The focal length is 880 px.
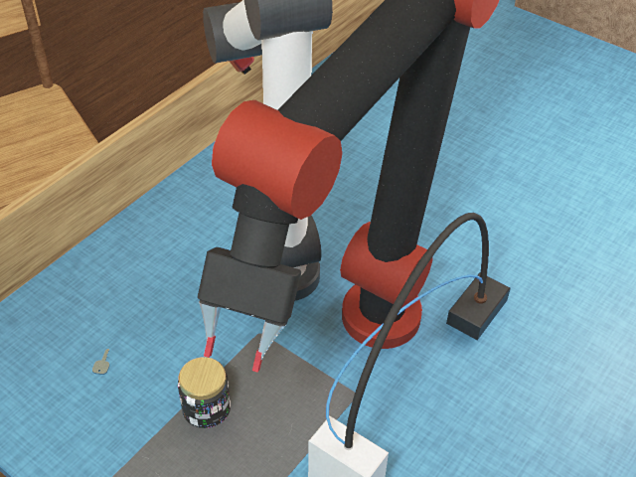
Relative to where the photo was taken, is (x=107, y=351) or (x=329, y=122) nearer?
(x=329, y=122)

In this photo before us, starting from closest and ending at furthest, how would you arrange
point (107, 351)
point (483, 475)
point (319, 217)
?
1. point (483, 475)
2. point (107, 351)
3. point (319, 217)

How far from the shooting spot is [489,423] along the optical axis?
1.45 meters

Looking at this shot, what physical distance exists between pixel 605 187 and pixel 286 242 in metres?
0.74

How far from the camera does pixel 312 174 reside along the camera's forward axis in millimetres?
1036

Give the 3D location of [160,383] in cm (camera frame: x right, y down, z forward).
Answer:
(-26.7, 24.5, 149.3)

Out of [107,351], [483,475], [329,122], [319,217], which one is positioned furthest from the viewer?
[319,217]

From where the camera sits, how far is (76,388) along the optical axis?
148.4 centimetres

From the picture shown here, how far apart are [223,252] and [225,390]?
1.208 ft

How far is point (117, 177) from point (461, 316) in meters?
0.71

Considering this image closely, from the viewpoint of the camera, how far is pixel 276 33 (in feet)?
3.92

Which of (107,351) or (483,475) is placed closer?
(483,475)

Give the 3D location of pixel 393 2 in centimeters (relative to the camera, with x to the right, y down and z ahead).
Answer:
(9.6, -30.2, 112.5)

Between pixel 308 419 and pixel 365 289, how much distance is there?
238 millimetres

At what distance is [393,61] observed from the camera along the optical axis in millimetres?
1102

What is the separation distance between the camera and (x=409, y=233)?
140.5 cm

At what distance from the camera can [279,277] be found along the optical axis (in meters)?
1.07

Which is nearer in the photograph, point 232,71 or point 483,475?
point 483,475

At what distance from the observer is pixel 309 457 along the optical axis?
4.354 ft

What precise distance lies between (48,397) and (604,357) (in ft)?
3.14

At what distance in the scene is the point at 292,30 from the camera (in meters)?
1.20

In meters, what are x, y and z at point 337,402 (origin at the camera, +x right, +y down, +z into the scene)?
(0.032, 0.274, 1.470)

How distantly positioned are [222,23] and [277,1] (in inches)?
12.31
